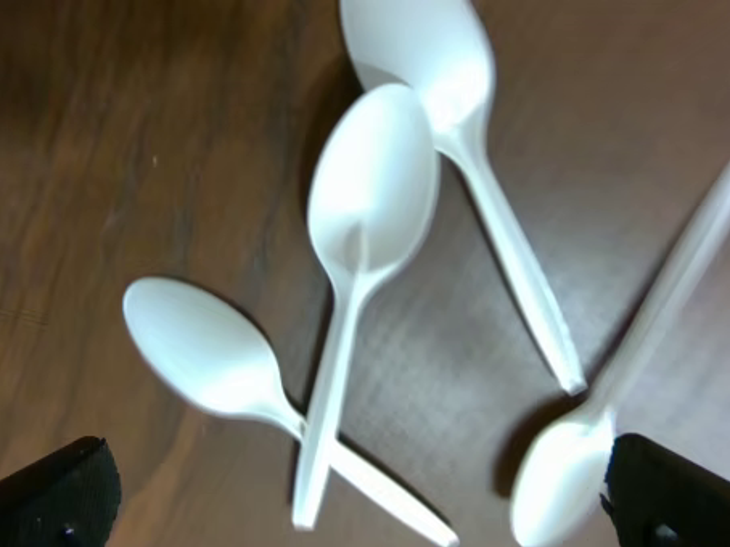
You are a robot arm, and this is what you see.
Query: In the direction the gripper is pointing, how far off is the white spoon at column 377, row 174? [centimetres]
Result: 8.7cm
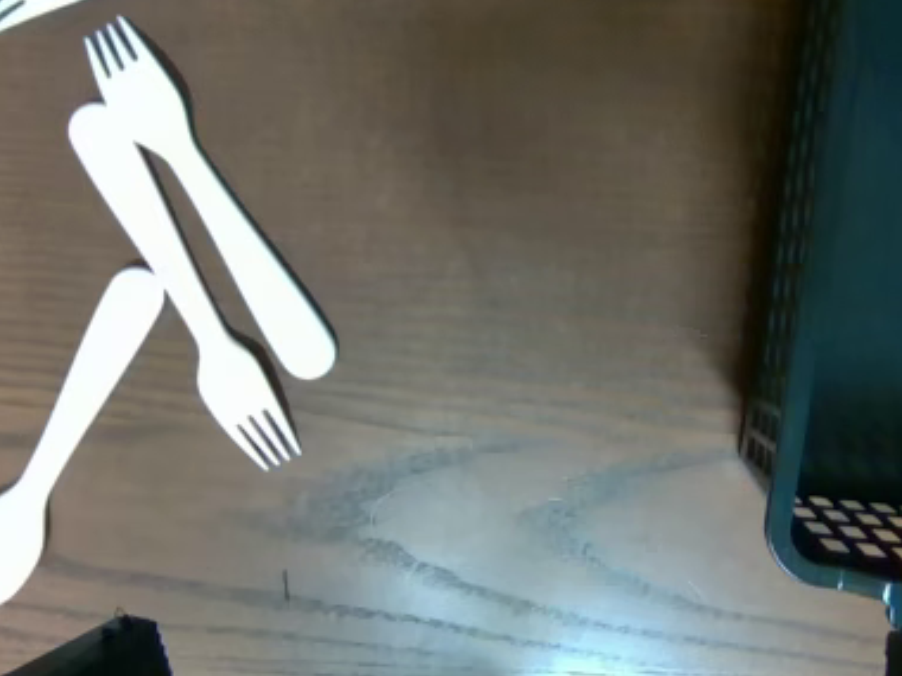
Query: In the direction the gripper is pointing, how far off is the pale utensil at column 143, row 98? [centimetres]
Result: 25.1cm
